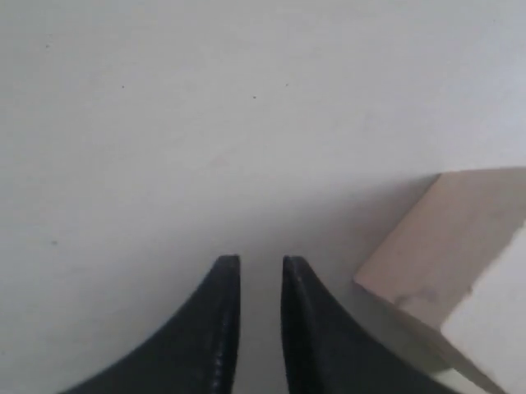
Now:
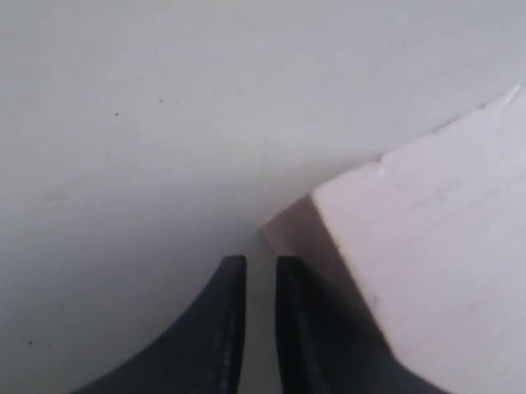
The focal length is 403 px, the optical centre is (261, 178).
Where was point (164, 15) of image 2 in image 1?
[277, 12]
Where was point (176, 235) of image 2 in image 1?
[299, 194]
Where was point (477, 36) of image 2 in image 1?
out of view
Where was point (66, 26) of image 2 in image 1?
[201, 27]
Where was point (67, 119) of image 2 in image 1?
[212, 107]
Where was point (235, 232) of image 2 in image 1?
[341, 191]
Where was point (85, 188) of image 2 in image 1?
[231, 162]
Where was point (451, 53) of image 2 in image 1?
[508, 36]
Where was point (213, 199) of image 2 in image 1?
[323, 167]
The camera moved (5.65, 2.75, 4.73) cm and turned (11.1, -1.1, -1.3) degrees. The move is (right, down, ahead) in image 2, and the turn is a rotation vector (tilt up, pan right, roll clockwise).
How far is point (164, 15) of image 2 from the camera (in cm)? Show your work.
In image 1: (277, 12)
Lens distortion: small
Corrected for the turn = (277, 12) rotated by (-11.1, 1.1, 1.3) degrees = (286, 98)
Shift in x = 286 - 164 = 122 px
Pixels from centre = 286 - 261 = 25 px
Depth = (focal length * move right - pixels from centre * move ahead) / shift = (403 * 5.65 - 25 * 4.73) / 122 = (2276.95 - 118.25) / 122 = 2158.7 / 122 = 17.7 cm
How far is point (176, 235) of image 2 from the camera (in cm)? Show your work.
In image 1: (299, 194)
Lens distortion: small
Corrected for the turn = (299, 194) rotated by (-11.1, 1.1, 1.3) degrees = (307, 275)
Shift in x = 307 - 176 = 131 px
Pixels from centre = 307 - 261 = 46 px
Depth = (focal length * move right - pixels from centre * move ahead) / shift = (403 * 5.65 - 46 * 4.73) / 131 = (2276.95 - 217.58) / 131 = 2059.37 / 131 = 15.7 cm
